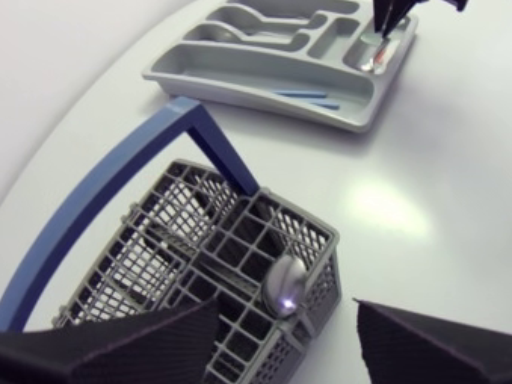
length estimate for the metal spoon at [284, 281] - 0.035 meters.
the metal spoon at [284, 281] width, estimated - 0.023 meters.
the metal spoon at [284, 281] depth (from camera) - 0.177 meters.
